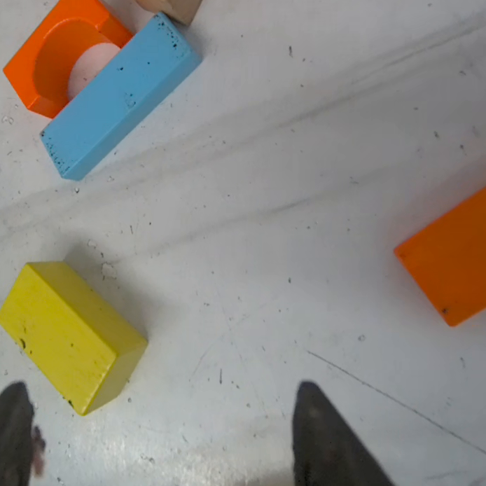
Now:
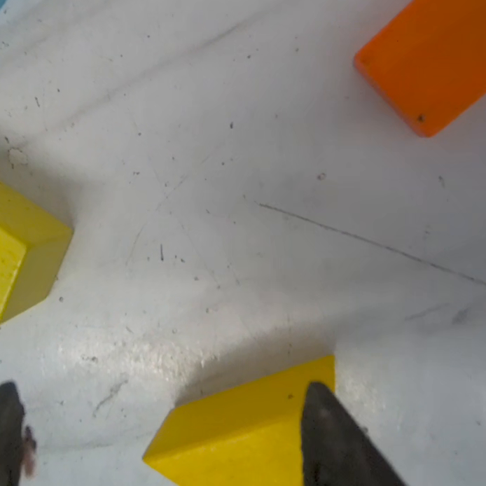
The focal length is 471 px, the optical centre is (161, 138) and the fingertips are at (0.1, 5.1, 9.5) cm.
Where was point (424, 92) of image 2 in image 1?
[449, 290]
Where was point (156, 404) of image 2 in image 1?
out of view
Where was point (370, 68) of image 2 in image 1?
[406, 261]
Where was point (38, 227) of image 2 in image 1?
[123, 337]
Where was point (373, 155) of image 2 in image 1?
[406, 329]
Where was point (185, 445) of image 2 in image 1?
out of view
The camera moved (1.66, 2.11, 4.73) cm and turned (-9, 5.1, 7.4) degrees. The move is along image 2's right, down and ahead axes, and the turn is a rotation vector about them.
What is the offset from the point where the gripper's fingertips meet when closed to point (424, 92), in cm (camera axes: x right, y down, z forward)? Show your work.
Same point in image 1: (449, 290)
Lens distortion: small, but non-square pixels can throw off triangulation
Depth by eye ~ 12.5 cm
Right of the camera = (x - centre x) * depth / focal length = (424 - 161) * 12.5 / 471 = 7.0 cm
Down from the camera = (y - centre y) * depth / focal length = (92 - 138) * 12.5 / 471 = -1.2 cm
Offset = (right, down, depth) - fingertips = (7.0, -1.2, 12.5) - (0.1, 5.1, 9.5) = (6.9, -6.3, 3.0) cm
Between the fingers? no
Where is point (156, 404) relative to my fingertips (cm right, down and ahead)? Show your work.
Same point in image 1: out of view, so can't triangulate
Depth by eye ~ 16.6 cm
Right of the camera ~ -0.2 cm
Down from the camera ~ 8.7 cm
Offset = (right, down, depth) - fingertips = (-0.2, 8.7, 16.6) - (0.1, 5.1, 9.5) = (-0.3, 3.6, 7.1) cm
Between the fingers? no
